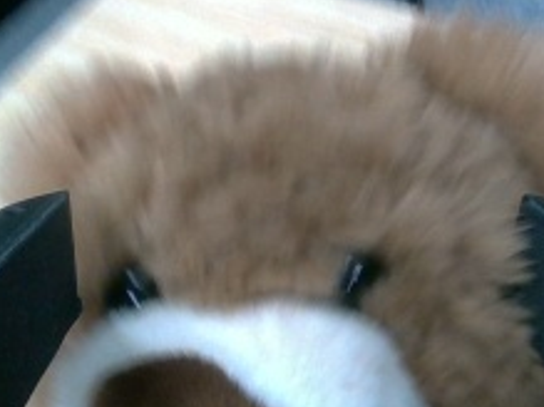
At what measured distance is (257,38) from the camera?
0.431 metres

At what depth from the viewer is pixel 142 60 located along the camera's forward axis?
17.34 inches

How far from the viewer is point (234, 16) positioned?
17.72 inches

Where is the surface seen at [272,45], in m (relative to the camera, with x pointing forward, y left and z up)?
(0.424, 0.001, 0.124)

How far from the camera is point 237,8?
1.490 ft

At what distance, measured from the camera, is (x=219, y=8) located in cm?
45.9

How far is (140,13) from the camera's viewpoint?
47.4 cm

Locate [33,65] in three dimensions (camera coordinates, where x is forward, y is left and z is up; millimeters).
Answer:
(464, 212, 122)

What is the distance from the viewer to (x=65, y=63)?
0.457 m

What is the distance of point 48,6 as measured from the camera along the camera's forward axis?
39.94 inches

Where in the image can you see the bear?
(306, 274)
